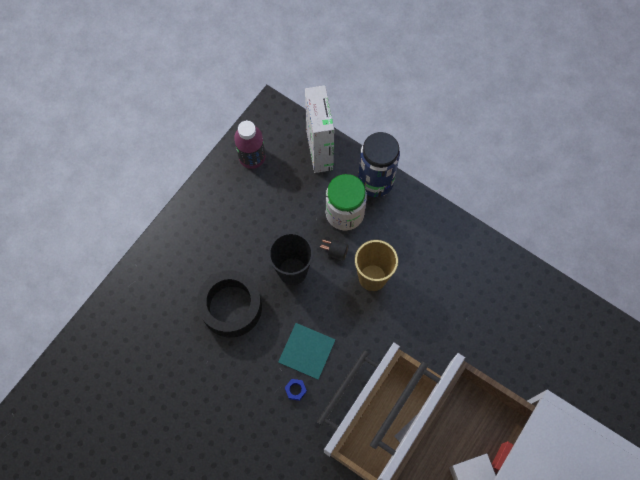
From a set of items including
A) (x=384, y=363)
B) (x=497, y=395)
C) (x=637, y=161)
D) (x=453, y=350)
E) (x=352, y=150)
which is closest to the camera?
(x=497, y=395)

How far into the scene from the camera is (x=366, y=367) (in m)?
1.36

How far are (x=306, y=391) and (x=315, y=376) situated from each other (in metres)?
0.03

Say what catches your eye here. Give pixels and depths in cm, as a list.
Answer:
- box [319, 128]: 132.7 cm
- bottle [249, 145]: 140.2 cm

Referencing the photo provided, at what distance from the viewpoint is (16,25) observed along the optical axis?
2420 millimetres

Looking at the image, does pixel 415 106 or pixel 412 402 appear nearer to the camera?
pixel 412 402

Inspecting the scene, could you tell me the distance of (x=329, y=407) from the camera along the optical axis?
1.29m

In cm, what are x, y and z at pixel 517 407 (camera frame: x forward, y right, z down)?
(113.2, 28.2, 23.9)

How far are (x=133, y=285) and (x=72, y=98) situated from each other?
1125 mm

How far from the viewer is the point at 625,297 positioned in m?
2.13

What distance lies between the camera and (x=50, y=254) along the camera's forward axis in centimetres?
217.9

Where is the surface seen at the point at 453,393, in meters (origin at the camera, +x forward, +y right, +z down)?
(1.163, 0.196, 0.225)

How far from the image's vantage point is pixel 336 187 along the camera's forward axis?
4.452 feet

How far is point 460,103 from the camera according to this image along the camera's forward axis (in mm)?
2329

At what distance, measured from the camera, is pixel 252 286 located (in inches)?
53.50

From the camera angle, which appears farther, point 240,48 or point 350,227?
point 240,48

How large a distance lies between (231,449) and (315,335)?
0.24m

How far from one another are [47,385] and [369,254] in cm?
59.4
